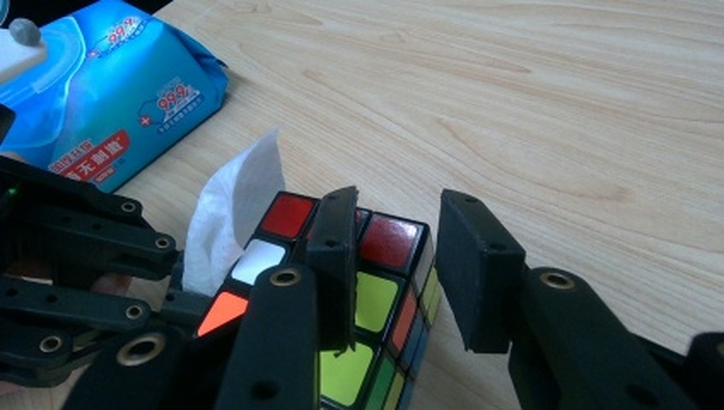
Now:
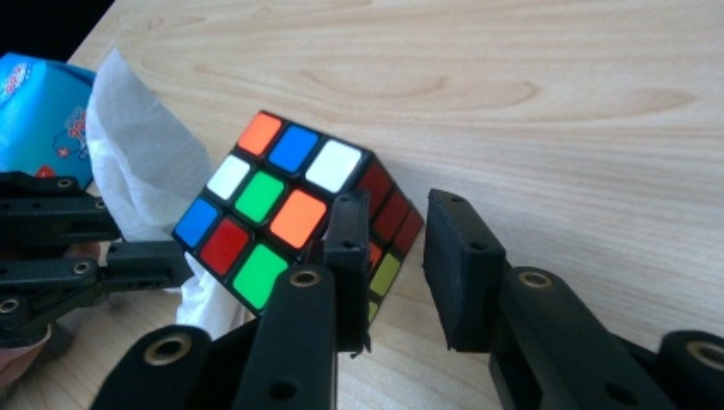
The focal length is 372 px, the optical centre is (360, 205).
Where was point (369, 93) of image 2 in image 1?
[525, 174]
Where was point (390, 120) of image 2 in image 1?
[551, 216]
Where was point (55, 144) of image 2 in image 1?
[141, 110]
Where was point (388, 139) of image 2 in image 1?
[548, 238]
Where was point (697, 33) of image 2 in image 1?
out of view
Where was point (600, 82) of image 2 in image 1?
out of view
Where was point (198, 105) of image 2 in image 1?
[304, 115]
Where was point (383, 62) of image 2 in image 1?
[544, 144]
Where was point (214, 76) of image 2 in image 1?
[327, 88]
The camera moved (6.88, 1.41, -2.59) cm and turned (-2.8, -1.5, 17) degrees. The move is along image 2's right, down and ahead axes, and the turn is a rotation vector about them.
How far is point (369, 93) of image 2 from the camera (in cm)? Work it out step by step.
Match in image 1: (525, 174)
Lens distortion: small
Corrected for the turn = (525, 174) rotated by (2.8, 1.5, -17) degrees = (519, 106)
Disparity in x = 519 - 369 = 150 px
Pixels from centre = 519 - 360 = 159 px
Depth = (focal length * move right - pixels from centre * move ahead) / disparity = (372 * 6.88 - 159 * (-2.59)) / 150 = (2559.36 - (-411.81)) / 150 = 2971.17 / 150 = 19.8 cm
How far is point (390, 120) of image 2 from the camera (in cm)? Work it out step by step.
Match in image 1: (551, 216)
Lens distortion: small
Corrected for the turn = (551, 216) rotated by (2.8, 1.5, -17) degrees = (556, 139)
Disparity in x = 556 - 390 = 166 px
Pixels from centre = 556 - 360 = 196 px
Depth = (focal length * move right - pixels from centre * move ahead) / disparity = (372 * 6.88 - 196 * (-2.59)) / 166 = (2559.36 - (-507.64)) / 166 = 3067 / 166 = 18.5 cm
